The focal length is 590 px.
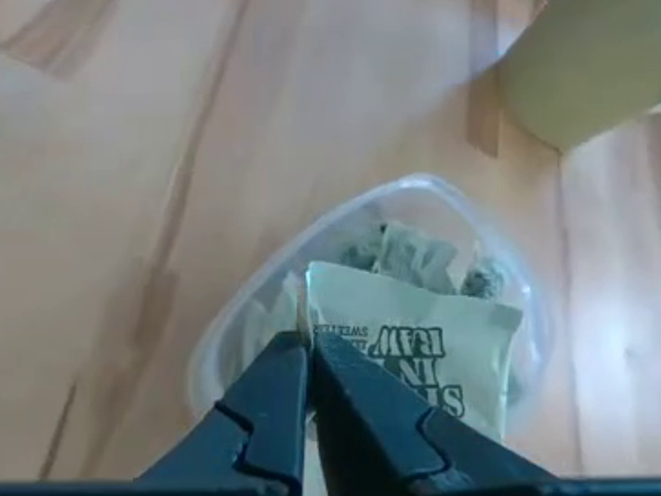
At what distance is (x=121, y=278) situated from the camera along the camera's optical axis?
0.696ft

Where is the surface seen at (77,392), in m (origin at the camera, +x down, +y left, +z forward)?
(0.048, 0.084, 0.188)

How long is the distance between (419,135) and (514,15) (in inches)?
6.63

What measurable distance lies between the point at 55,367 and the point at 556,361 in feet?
0.77

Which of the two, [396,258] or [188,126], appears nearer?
[396,258]

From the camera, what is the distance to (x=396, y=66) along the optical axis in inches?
13.64

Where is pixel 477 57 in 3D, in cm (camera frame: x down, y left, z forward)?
(-12.0, -9.2, 39.1)

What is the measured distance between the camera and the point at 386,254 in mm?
234

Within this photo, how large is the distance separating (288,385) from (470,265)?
168 mm

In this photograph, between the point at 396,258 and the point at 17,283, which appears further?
the point at 396,258

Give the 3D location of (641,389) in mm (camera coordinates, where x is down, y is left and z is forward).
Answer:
(74, -161, 327)

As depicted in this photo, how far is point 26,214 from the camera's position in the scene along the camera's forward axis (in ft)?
0.67

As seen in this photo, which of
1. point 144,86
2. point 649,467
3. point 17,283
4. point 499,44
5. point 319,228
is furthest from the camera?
point 499,44

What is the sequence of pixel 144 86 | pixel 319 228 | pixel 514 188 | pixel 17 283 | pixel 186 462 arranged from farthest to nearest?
pixel 514 188 → pixel 144 86 → pixel 319 228 → pixel 17 283 → pixel 186 462

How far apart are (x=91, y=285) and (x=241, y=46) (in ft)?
0.49

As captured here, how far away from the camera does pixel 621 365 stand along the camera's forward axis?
32.7cm

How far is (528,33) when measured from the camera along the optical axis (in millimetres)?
371

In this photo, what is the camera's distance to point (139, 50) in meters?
0.26

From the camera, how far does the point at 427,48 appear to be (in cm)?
36.9

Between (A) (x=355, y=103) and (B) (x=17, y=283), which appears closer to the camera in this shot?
(B) (x=17, y=283)

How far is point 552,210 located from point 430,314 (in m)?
0.23

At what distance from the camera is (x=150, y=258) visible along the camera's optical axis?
221 mm

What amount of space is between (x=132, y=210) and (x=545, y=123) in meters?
0.26
